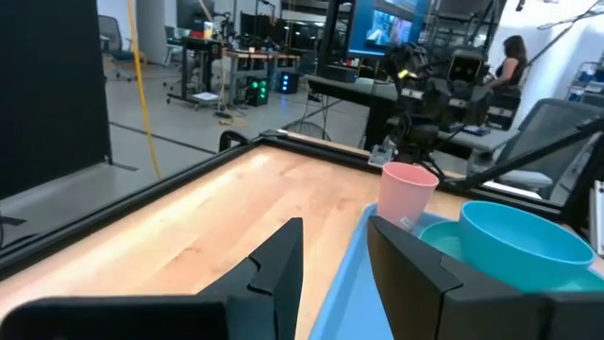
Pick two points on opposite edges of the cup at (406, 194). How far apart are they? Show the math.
True size ≈ 7.7 cm
Edges: (380, 180), (426, 205)
Apparent size = √((426 − 380)² + (205 − 180)²) = 52 px
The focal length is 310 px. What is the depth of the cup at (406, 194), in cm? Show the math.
Depth = focal length × true size ÷ apparent size = 310 × 7.7 ÷ 52 = 45.9 cm
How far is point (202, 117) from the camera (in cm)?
405.4
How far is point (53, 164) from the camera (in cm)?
191.7
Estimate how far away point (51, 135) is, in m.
1.86
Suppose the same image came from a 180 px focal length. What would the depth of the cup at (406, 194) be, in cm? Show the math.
Depth = focal length × true size ÷ apparent size = 180 × 7.7 ÷ 52 = 26.7 cm
